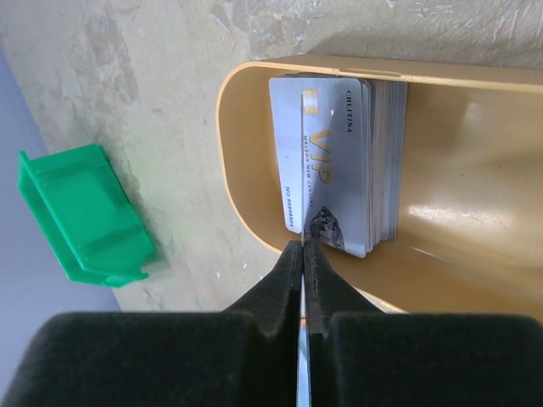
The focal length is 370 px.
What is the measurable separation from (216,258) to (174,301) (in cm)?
16.5

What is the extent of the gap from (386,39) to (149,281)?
0.462 meters

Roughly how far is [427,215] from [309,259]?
0.087 meters

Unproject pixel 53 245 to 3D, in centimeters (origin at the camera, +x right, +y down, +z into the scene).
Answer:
(-27.9, 5.4, 49.8)

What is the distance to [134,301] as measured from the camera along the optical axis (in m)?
0.620

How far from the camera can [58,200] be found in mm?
414

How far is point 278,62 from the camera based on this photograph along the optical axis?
0.157 metres

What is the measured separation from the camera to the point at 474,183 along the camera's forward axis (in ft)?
0.500

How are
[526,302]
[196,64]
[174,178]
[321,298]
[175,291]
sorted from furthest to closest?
[175,291] > [174,178] > [196,64] > [526,302] > [321,298]

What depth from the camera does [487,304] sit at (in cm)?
15.3

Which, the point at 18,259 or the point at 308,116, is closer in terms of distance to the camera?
the point at 308,116

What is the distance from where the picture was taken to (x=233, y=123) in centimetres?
20.5

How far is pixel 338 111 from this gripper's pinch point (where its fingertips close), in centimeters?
6.1

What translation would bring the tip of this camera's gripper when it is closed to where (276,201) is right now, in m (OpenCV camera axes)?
(-0.010, -0.019, 0.082)

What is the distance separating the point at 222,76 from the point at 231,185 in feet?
0.275

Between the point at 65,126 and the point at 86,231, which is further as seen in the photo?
the point at 65,126

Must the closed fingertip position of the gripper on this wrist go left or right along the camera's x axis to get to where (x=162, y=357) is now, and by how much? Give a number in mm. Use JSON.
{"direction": "left", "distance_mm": 22}

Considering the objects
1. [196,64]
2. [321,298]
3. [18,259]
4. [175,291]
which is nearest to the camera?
[321,298]

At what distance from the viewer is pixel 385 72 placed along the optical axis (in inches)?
4.94

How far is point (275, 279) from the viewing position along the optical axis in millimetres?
100

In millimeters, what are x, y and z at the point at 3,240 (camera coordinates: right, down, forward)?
(-444, 62, 653)

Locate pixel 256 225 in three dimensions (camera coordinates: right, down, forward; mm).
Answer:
(-8, 13, 219)

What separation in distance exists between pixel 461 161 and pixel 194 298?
353mm

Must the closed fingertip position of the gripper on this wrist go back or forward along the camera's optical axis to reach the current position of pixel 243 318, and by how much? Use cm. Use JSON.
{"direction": "back", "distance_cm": 11.4}

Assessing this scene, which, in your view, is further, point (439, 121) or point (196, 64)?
point (196, 64)

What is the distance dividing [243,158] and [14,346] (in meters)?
0.664

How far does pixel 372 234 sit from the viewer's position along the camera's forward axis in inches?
7.05
